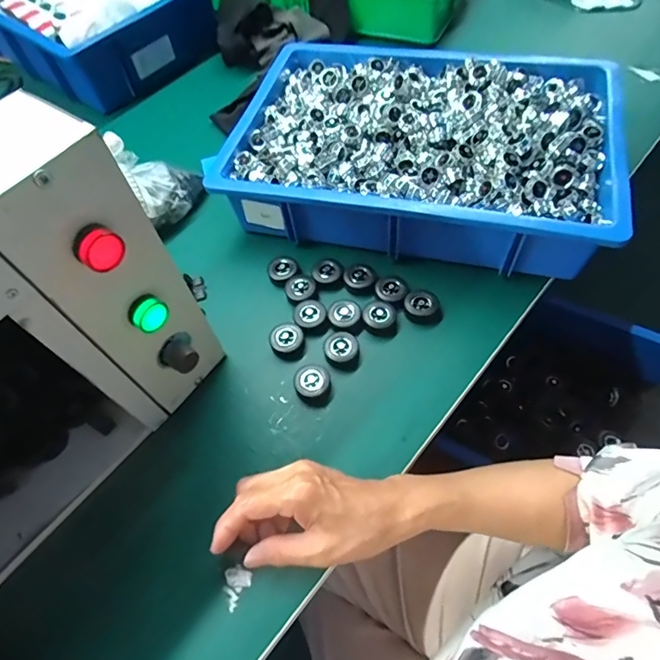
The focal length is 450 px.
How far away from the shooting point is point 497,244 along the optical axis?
471 millimetres

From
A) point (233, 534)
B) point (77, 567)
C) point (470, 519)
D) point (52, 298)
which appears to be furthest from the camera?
point (77, 567)

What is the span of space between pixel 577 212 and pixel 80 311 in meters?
0.456

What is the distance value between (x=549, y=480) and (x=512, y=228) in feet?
0.776

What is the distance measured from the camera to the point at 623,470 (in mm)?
382

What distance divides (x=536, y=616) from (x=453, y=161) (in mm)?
426

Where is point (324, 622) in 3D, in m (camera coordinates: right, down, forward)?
(-0.007, 0.335, 0.515)

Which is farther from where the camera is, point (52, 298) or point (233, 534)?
point (233, 534)

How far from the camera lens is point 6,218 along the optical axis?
247mm

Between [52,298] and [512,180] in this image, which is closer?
[52,298]

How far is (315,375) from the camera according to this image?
0.459 m

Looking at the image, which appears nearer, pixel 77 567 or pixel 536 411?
pixel 77 567

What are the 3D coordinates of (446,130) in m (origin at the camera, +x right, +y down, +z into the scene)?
(0.130, -0.223, 0.504)

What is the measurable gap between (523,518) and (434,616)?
7.04 inches

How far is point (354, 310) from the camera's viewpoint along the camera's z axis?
495mm

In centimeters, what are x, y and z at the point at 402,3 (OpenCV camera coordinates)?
(11.6, -52.3, 72.1)

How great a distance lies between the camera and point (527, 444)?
64.7 centimetres

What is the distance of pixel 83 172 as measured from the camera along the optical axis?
26.8cm

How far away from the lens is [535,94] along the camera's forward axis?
49.7cm

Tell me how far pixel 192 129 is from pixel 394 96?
44.9 cm

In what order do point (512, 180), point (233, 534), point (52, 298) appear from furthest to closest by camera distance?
point (512, 180), point (233, 534), point (52, 298)

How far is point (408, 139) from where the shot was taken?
0.526 metres

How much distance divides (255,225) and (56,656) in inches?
21.31
